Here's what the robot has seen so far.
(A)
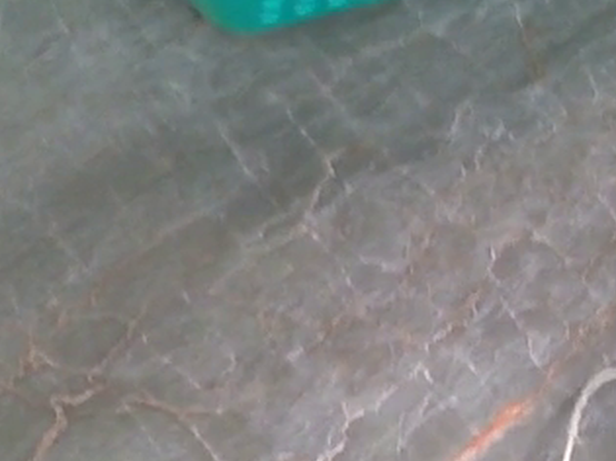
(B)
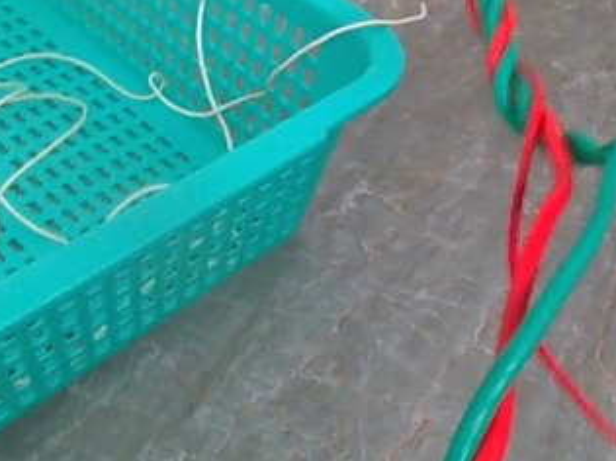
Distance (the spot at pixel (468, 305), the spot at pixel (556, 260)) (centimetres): 5.4
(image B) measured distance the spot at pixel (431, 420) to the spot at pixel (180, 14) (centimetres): 23.0
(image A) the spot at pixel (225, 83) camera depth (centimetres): 25.0
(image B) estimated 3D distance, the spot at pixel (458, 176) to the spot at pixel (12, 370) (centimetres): 23.6
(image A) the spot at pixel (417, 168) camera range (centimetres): 24.5
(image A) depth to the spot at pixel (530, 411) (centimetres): 22.6
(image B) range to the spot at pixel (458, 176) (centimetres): 40.6
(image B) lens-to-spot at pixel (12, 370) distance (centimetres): 27.2
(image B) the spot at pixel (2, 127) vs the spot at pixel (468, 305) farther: spot at pixel (2, 127)
